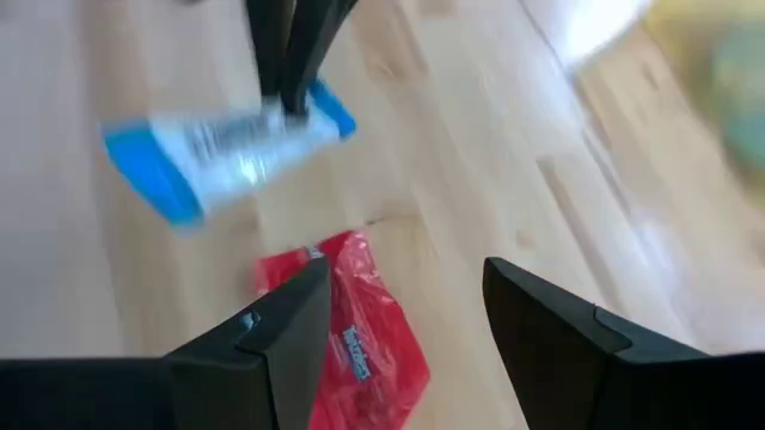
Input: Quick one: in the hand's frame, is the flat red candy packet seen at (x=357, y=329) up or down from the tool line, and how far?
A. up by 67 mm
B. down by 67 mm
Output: B
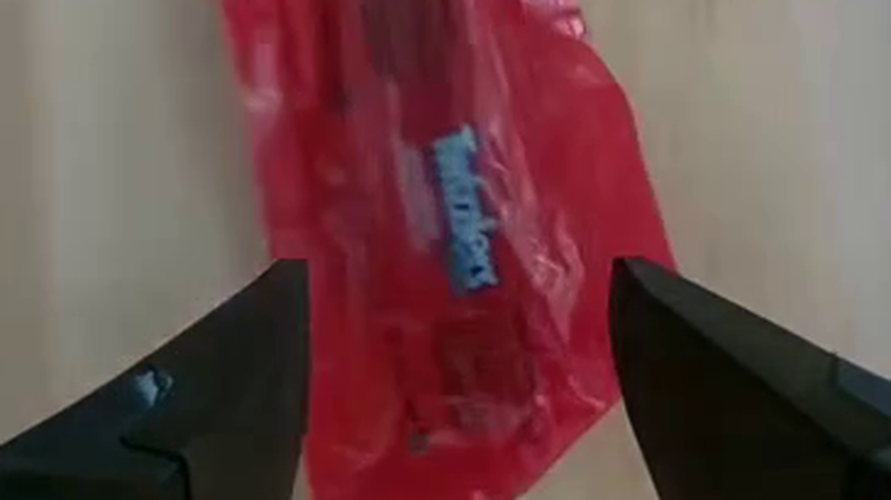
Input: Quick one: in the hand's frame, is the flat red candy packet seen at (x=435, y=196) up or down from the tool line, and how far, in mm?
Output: Up by 6 mm
